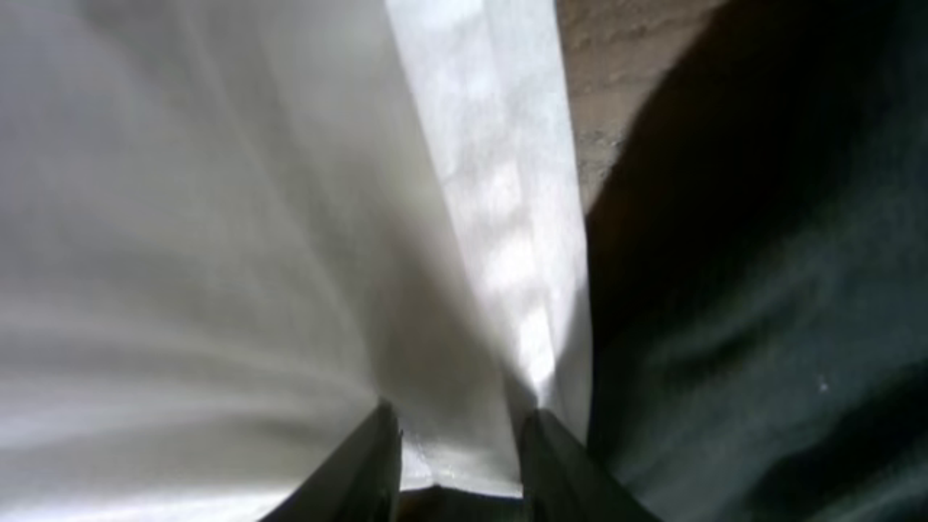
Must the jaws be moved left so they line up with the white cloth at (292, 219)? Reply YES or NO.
YES

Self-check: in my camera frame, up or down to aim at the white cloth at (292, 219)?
up

